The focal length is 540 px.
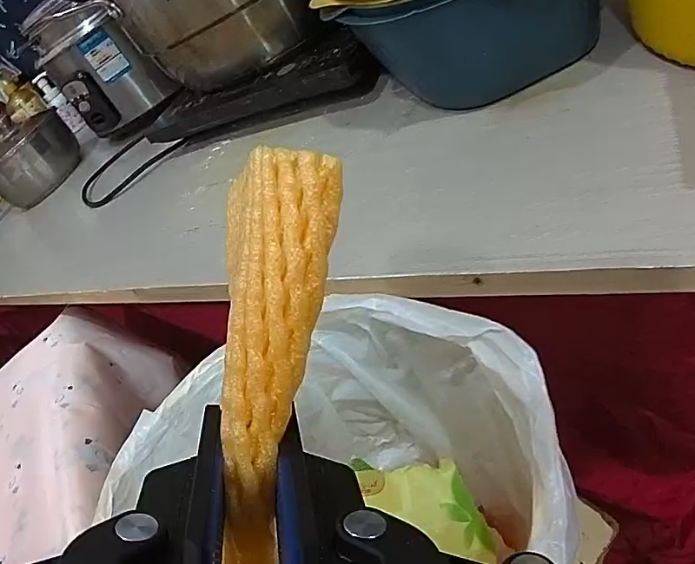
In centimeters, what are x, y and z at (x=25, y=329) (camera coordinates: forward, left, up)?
(87.2, 59.4, -8.9)

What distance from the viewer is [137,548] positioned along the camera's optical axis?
0.220 feet

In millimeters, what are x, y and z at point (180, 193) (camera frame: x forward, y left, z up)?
(502, 161, 87)

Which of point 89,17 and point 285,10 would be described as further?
point 89,17

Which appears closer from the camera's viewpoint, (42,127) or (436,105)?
(436,105)

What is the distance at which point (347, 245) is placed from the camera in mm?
322

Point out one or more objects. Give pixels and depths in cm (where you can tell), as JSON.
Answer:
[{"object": "orange foam net sleeve", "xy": [280, 263]}, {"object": "white-lined trash bin", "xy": [526, 402], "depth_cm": 20.6}]

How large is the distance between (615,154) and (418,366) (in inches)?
6.51

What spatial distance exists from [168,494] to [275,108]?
500mm

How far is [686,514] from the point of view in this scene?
1.688ft

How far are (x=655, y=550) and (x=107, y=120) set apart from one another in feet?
3.197

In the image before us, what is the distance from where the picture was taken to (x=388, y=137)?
395mm

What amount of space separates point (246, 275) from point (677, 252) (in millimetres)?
197

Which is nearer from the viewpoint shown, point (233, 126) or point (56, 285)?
point (56, 285)

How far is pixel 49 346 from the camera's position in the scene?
48.1cm

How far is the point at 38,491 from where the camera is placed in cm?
32.4

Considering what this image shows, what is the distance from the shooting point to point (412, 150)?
36.7cm

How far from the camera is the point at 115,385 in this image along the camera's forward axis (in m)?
0.452
